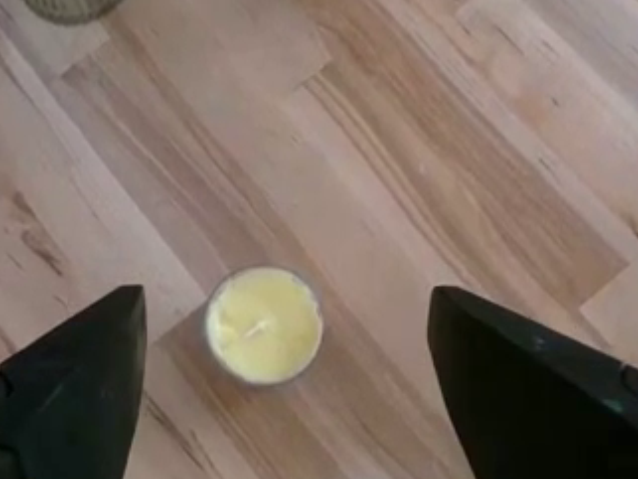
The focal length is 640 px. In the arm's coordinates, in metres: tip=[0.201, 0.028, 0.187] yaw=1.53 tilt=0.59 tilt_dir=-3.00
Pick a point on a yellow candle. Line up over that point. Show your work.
Yellow candle: pixel (263, 324)
Where the gripper would land: (315, 331)
Offset right in the picture ≈ -0.022 m
Offset up in the picture ≈ 0.003 m
Picture right, in the arm's axes = (cos(yaw), sin(yaw)) = (cos(1.53), sin(1.53)) = (0.041, 0.999)
Picture up, in the arm's axes = (-sin(yaw), cos(yaw)) = (-0.999, 0.041)
Move = offset right × picture right + offset up × picture up = -0.022 × (0.041, 0.999) + 0.003 × (-0.999, 0.041) = (-0.004, -0.022) m
New position = tip + move = (0.201, 0.028) + (-0.004, -0.022) = (0.197, 0.006) m
Length of the move = √((-0.004)² + (-0.022)²) = 0.022 m
Already lined up (within 0.02 m)? 0.022 ≥ 0.02, so no
